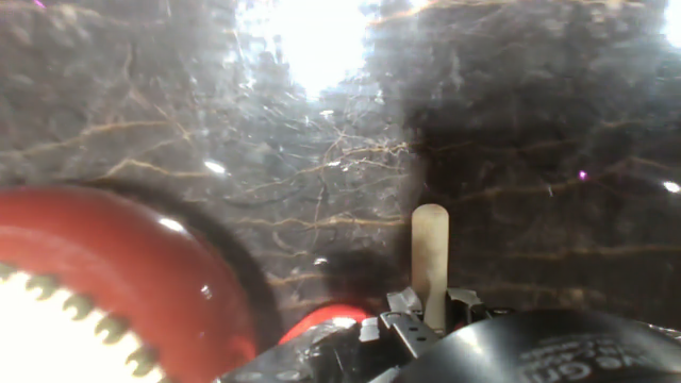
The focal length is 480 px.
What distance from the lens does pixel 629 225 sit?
0.25 m

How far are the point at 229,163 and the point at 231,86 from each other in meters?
0.04

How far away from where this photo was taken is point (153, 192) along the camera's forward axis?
25.8 centimetres

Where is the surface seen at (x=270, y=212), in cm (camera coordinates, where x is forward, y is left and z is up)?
(25.9, 4.1, -0.9)

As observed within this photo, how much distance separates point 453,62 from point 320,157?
0.266ft

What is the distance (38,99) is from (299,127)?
13.4cm

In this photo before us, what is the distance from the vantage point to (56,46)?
0.782 feet

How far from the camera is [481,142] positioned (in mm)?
244

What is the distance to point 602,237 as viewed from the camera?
10.07 inches

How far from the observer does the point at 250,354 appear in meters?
0.23

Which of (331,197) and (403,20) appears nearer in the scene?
(403,20)

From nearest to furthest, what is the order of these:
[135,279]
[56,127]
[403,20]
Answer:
[135,279], [403,20], [56,127]

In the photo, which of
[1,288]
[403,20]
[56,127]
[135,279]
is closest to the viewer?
[1,288]

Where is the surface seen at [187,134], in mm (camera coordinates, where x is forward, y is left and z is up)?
(249, 82, 31)

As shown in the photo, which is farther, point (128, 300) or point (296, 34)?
point (296, 34)

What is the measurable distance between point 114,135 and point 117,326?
4.78 inches

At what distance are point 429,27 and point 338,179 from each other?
0.285 feet

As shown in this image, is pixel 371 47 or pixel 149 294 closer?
pixel 149 294

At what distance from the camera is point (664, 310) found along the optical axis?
0.27 meters

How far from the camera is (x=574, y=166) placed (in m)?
0.25

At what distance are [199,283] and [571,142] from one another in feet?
0.63

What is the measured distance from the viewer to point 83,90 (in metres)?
0.24

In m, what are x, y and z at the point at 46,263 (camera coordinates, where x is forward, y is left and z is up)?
(0.165, 0.103, -0.023)
